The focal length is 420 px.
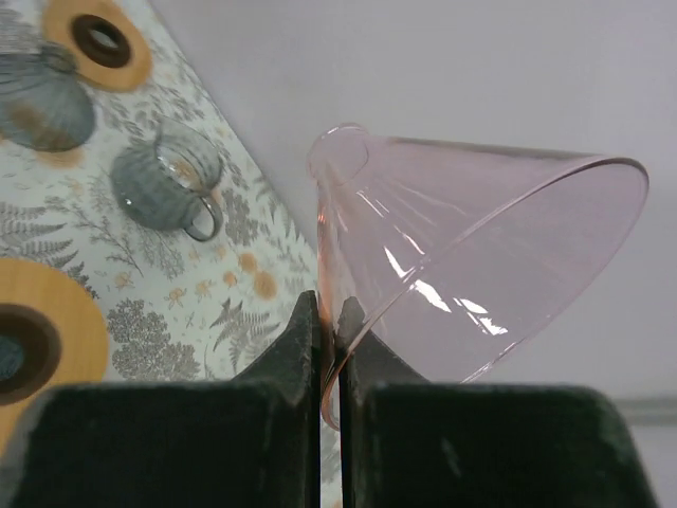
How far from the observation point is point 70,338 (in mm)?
273

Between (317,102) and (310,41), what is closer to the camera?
(310,41)

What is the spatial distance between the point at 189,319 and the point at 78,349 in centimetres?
21.6

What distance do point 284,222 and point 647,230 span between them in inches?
18.39

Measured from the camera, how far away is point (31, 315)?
0.261m

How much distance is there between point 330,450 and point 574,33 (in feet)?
1.473

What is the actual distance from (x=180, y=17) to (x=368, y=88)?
0.292 meters

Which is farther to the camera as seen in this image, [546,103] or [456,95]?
[456,95]

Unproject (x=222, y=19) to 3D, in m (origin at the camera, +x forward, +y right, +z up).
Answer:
(0.542, -0.150, 0.311)

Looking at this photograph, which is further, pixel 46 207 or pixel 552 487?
pixel 46 207

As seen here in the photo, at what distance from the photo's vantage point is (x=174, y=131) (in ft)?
1.791

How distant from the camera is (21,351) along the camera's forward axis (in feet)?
0.840

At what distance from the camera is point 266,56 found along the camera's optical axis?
543mm

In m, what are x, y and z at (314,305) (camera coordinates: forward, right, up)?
(0.132, -0.007, -0.016)

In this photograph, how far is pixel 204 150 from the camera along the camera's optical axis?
22.41 inches

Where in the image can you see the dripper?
[434,233]

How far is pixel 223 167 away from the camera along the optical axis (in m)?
0.590

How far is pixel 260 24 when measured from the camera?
52.3 centimetres
